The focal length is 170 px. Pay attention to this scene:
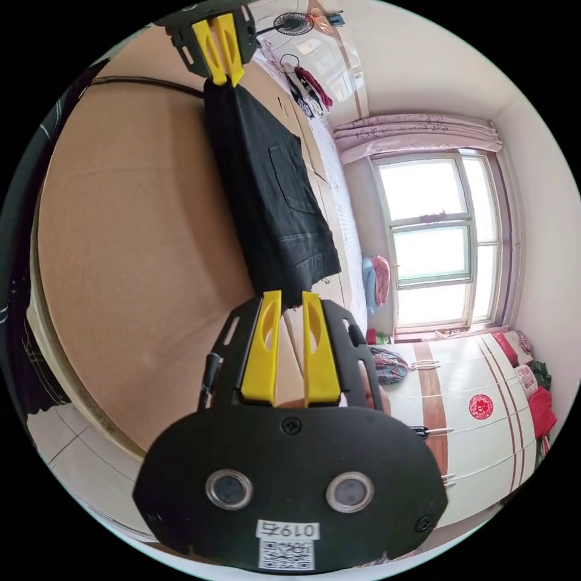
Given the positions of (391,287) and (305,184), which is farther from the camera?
(391,287)

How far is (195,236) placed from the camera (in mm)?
261

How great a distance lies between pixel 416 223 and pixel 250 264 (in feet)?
15.46

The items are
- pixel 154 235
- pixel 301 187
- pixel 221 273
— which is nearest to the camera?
pixel 154 235

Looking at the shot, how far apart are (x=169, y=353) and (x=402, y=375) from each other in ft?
12.32

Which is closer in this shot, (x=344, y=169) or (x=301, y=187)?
(x=301, y=187)

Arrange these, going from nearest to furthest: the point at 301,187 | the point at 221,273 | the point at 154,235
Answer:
the point at 154,235
the point at 221,273
the point at 301,187

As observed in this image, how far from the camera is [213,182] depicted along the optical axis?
286 mm

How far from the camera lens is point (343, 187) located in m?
2.52

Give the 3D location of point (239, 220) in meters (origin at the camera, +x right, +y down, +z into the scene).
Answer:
(-0.102, -0.158, 0.325)

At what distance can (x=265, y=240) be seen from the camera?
13.09 inches

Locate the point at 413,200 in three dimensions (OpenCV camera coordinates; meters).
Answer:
(3.064, -2.375, 3.148)

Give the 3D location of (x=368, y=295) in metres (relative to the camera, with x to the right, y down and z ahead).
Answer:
(1.567, -0.023, 3.116)

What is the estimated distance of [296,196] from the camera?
45.3cm

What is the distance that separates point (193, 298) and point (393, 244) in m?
4.42

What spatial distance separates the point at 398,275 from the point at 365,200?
6.817 ft

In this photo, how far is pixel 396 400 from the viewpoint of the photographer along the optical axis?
243.6 centimetres

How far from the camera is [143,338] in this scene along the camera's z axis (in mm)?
176

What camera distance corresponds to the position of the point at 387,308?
3.94m

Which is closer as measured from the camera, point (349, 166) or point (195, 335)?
point (195, 335)

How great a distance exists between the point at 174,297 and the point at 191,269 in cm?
5.6

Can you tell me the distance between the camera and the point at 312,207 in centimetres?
54.7

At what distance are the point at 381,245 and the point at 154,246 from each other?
4327 millimetres
